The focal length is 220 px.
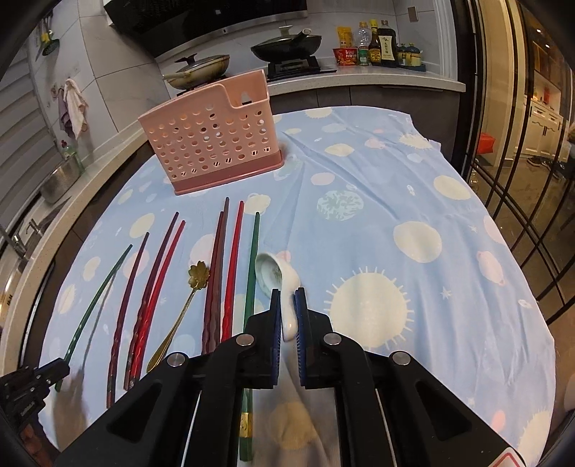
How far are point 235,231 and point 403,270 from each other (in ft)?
0.558

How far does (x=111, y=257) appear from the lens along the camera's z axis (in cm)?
25.8

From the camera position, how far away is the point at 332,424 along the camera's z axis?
0.340 feet

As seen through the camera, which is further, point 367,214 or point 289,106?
point 289,106

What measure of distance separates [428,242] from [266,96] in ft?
0.907

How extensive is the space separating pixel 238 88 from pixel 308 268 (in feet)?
0.893

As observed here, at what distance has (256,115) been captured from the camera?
9.96 inches

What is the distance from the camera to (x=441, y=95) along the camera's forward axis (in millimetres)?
578

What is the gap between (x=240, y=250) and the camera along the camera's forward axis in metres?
0.218

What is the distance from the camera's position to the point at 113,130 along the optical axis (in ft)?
2.092

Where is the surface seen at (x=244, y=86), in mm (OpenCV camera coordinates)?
(-65, -226, 262)

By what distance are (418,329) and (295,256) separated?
0.401 ft

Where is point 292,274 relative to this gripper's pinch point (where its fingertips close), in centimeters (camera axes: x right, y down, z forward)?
(0.1, -1.6, 1.1)

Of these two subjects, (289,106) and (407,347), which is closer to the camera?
(407,347)

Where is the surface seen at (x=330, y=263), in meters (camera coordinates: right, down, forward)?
(0.036, 0.019, 0.188)

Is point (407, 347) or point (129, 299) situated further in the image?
point (129, 299)

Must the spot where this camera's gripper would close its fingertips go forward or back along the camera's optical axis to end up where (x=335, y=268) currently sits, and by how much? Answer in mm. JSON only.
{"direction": "forward", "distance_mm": 54}

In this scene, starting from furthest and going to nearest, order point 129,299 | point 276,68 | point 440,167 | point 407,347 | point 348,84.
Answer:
1. point 276,68
2. point 348,84
3. point 440,167
4. point 129,299
5. point 407,347

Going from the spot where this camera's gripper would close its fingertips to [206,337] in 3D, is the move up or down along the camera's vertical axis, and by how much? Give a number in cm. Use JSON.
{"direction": "down", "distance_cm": 4.0}

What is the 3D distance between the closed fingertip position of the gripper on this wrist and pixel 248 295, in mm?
63

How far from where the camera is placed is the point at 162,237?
25.9 centimetres

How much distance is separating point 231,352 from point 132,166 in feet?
2.741

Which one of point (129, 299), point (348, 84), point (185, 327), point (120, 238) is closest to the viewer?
point (185, 327)

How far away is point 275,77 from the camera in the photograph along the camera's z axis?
2.329ft

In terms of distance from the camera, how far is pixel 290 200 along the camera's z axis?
254 mm

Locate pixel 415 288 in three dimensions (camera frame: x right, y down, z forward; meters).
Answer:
(0.102, 0.037, 0.155)

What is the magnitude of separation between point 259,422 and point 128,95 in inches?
48.29
